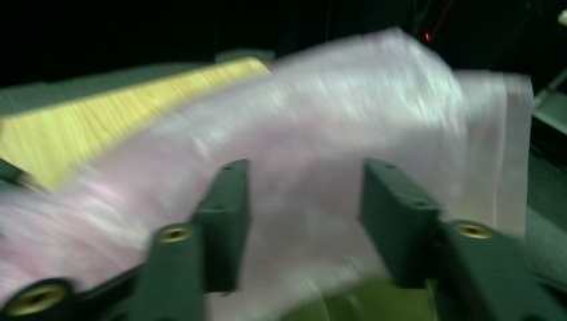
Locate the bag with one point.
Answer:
[334,113]

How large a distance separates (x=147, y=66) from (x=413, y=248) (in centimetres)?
153.5

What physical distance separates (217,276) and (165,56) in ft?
4.974

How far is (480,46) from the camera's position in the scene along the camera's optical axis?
1.377m

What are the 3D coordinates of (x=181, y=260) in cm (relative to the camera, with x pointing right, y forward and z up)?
(-2.0, 5.7, -2.0)

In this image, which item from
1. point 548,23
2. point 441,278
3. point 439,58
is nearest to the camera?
point 441,278

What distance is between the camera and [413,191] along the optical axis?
0.078m

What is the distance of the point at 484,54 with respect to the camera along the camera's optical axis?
1345mm

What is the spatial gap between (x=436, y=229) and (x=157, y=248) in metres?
0.065

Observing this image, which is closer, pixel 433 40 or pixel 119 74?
pixel 119 74

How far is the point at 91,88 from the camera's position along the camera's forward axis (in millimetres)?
1243

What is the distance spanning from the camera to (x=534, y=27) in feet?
3.882

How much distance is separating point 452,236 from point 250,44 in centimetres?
168.9

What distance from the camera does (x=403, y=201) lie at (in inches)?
2.90

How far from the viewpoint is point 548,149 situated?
1.669 metres

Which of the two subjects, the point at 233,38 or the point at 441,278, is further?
the point at 233,38

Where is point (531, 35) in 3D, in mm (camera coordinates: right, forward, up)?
(1045, 1215, 525)

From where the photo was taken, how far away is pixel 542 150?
5.526ft
